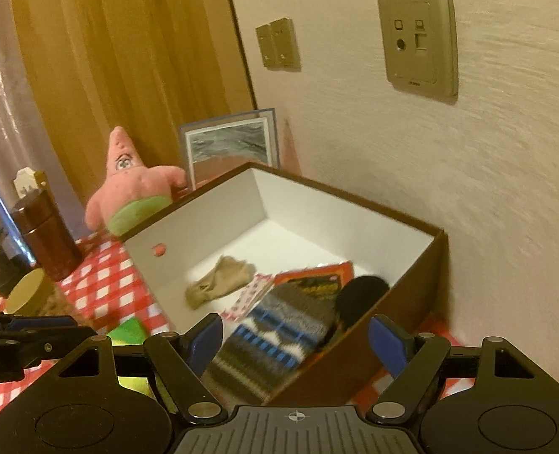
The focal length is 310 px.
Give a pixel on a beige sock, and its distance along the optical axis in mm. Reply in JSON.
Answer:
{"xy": [217, 281], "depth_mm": 441}

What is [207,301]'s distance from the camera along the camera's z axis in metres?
0.438

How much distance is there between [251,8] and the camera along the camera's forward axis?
51.6 centimetres

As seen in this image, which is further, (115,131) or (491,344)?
(115,131)

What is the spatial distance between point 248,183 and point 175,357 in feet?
1.523

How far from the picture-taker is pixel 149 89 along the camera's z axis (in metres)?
0.633

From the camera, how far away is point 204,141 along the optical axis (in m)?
0.630

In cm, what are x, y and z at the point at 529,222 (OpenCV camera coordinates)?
(18.0, -0.6, 17.5)

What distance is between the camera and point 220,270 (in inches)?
17.63

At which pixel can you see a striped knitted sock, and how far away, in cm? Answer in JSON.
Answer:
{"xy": [271, 339], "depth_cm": 33.2}

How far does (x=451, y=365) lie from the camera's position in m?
0.076

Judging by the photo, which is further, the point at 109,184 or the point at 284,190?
the point at 109,184

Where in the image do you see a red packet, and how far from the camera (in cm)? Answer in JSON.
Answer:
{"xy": [318, 279], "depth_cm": 42.1}

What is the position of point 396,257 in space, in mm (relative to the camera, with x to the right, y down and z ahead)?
(135, 34, 345)

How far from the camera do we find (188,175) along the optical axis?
666mm

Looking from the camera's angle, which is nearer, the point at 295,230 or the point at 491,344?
the point at 491,344

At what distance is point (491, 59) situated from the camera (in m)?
0.154

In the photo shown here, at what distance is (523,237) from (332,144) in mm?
316

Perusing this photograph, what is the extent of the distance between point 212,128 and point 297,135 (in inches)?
7.04

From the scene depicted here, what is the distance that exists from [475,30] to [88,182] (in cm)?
79.7
